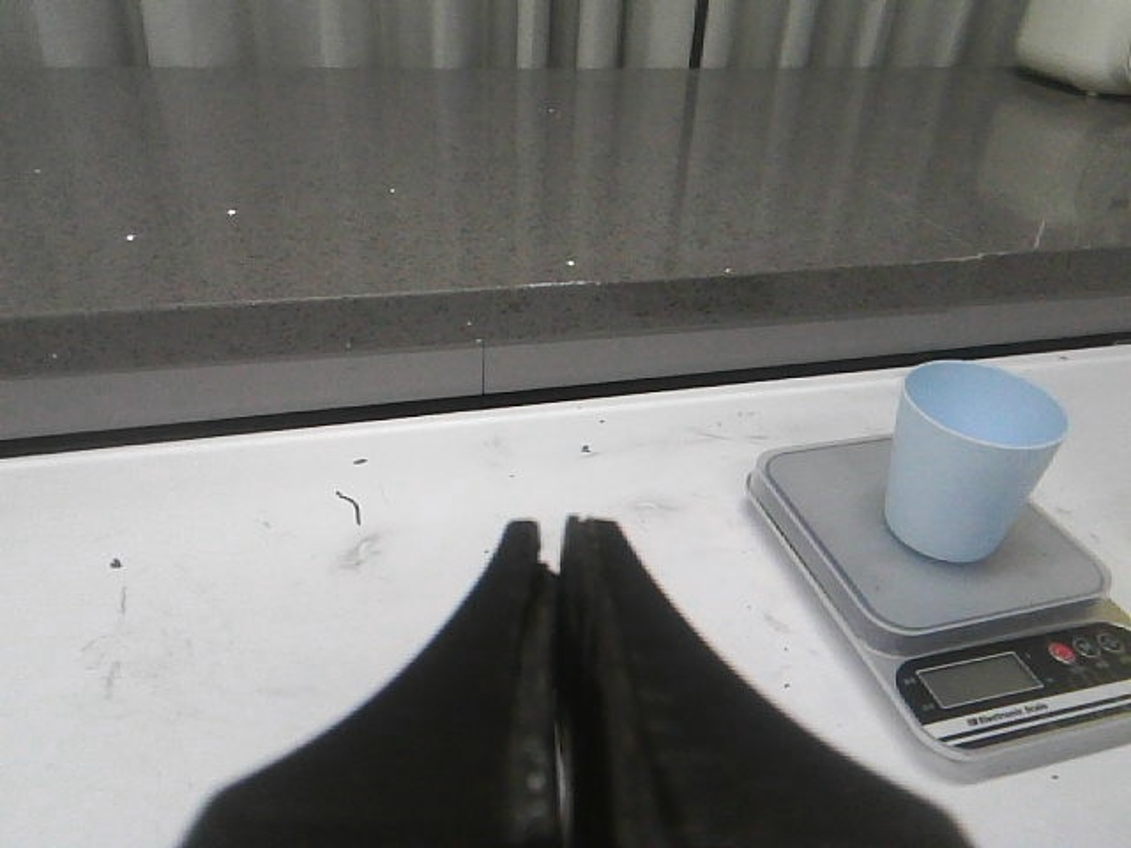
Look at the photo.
Roughly how long would you say the cup at (1008, 442) is? Answer: 100 mm
Range to the cup at (1008, 442)? Answer: 429 mm
